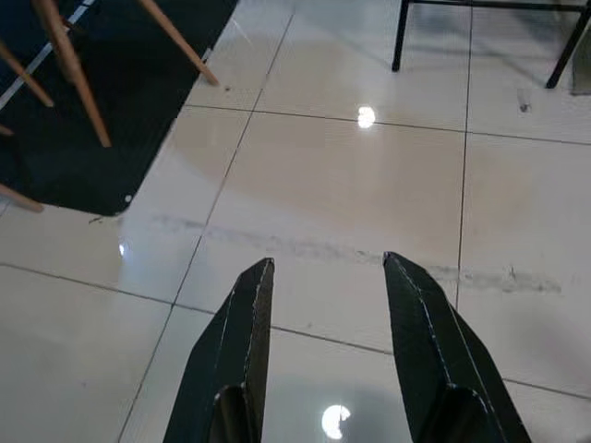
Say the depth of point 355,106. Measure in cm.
around 100.3 centimetres
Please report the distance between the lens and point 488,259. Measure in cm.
around 76.5 centimetres
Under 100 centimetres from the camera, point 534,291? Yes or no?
yes
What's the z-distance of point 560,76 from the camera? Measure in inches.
around 38.8 inches
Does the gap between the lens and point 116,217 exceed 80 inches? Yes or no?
no
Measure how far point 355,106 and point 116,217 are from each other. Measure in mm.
around 665 millimetres
